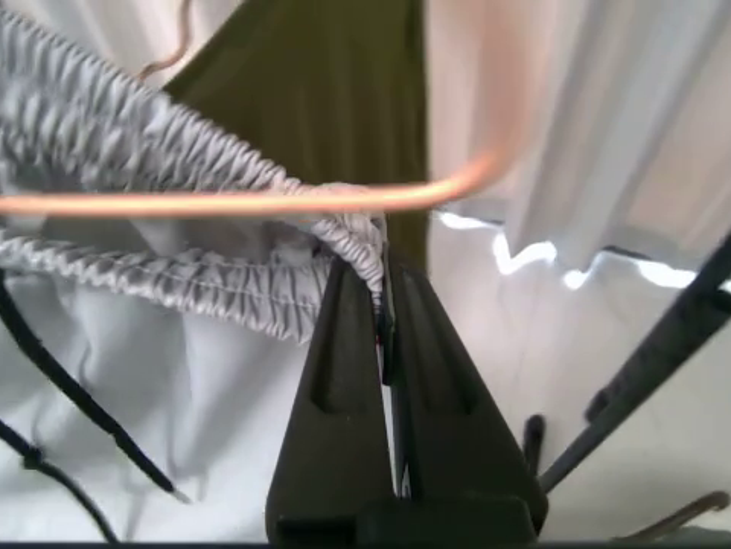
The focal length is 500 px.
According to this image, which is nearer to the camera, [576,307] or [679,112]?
[679,112]

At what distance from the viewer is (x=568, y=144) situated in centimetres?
109.5

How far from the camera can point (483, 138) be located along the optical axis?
1201 mm

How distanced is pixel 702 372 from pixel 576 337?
0.929 ft

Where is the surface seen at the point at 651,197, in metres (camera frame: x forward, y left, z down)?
(1.178, -0.659, -0.179)

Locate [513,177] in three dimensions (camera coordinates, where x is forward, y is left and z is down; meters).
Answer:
(1.259, -0.368, -0.243)

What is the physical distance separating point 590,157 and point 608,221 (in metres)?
0.170

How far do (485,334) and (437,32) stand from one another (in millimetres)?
704

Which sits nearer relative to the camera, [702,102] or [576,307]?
[702,102]

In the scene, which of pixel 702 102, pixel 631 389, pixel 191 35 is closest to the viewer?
pixel 631 389

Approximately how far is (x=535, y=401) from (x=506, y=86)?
702mm

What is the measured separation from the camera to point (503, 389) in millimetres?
1148

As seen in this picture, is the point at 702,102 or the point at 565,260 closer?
the point at 702,102

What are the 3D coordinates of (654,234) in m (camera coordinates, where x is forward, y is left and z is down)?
(1.256, -0.711, -0.100)

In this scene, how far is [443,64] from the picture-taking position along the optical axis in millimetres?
1105

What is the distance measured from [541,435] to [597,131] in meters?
0.648

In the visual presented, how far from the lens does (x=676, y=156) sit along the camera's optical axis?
1.073m

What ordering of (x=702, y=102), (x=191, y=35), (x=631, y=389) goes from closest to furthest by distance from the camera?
(x=631, y=389), (x=702, y=102), (x=191, y=35)

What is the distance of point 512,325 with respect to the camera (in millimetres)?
1259

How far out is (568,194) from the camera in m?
1.205

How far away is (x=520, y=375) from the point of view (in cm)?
117.2

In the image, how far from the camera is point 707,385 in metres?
1.165

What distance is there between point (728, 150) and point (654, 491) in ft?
2.311
